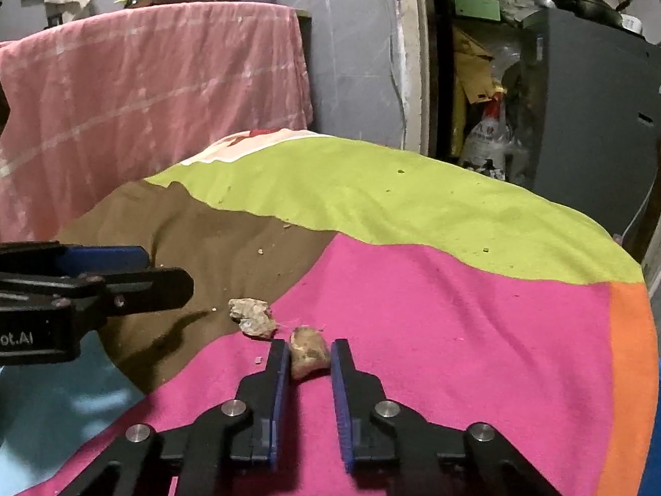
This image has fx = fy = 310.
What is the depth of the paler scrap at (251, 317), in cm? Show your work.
Physical size ≈ 1.7 cm
Edge pixels: (248, 336), (255, 299)
Apparent size = √((255 - 248)² + (336 - 299)²) = 38 px
Depth = focal length · physical size / apparent size = 310 · 1.7 / 38 = 13.9 cm
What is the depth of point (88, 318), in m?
0.085
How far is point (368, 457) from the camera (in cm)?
6.5
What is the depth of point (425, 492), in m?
0.048
